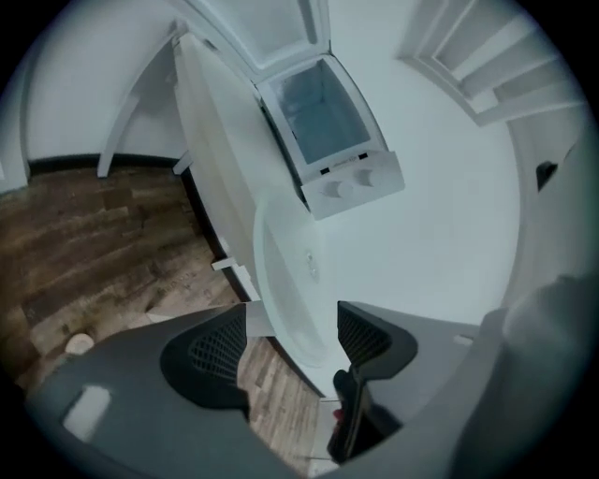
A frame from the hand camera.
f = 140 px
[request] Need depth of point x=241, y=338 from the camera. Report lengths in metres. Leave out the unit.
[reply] 0.082
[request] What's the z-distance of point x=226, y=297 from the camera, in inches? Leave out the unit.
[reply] 33.6
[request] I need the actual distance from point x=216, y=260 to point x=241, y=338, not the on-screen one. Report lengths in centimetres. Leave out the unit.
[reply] 94.3
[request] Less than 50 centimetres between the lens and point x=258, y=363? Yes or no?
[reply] No
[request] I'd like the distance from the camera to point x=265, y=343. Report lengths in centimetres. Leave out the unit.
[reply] 101.5
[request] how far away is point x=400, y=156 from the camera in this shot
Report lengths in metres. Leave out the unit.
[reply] 0.558
